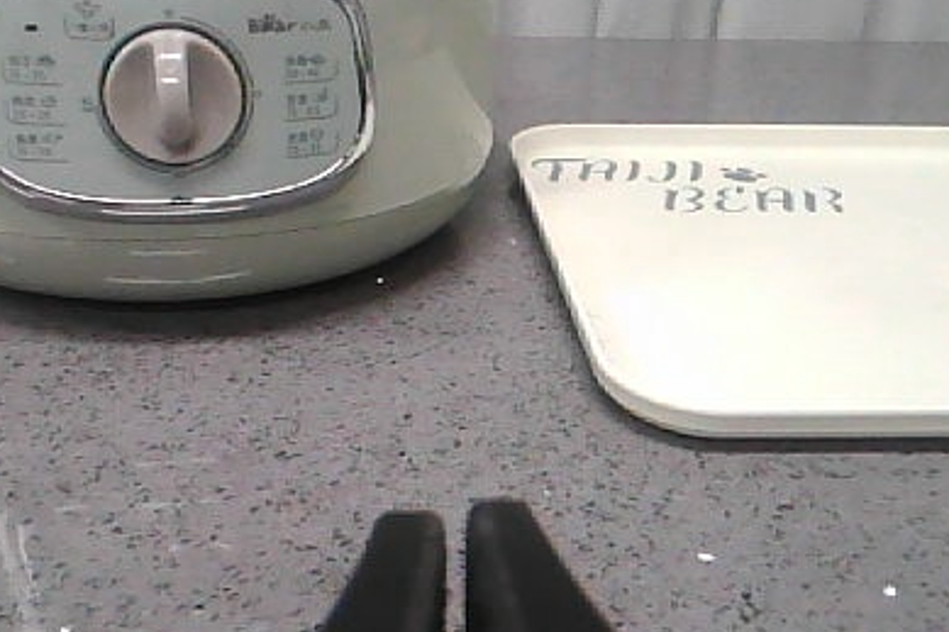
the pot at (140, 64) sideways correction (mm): left by 83
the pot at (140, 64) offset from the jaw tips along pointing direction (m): 0.242
